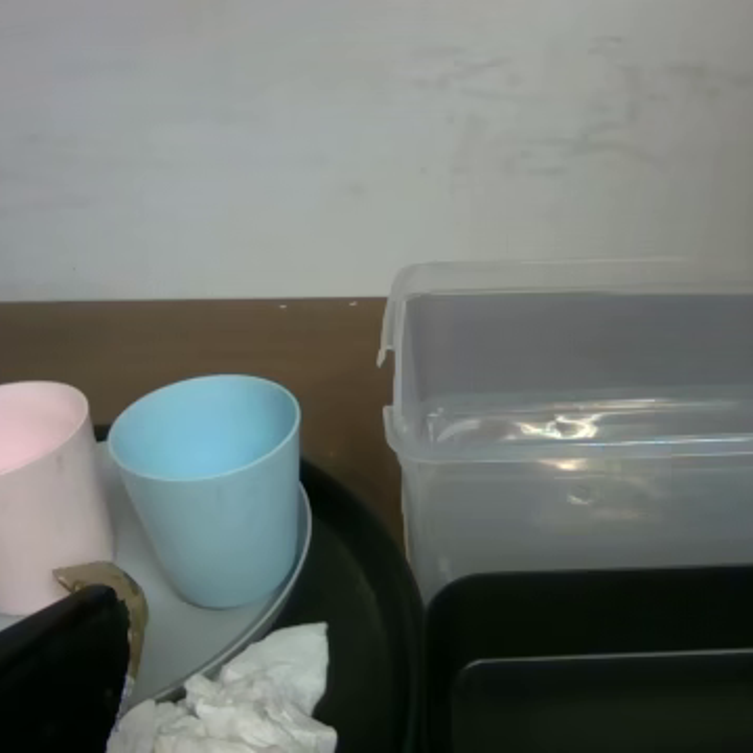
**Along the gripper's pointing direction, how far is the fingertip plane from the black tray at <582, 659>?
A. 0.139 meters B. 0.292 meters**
A

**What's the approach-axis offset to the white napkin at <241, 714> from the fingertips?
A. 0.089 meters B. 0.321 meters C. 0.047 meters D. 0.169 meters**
A

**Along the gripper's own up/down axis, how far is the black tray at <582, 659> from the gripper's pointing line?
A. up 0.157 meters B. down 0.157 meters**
B

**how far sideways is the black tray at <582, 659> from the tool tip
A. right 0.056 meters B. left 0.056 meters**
A

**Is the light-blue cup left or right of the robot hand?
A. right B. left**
B

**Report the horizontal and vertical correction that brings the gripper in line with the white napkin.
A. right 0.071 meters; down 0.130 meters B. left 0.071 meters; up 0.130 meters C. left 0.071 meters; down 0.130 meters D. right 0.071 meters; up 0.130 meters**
C

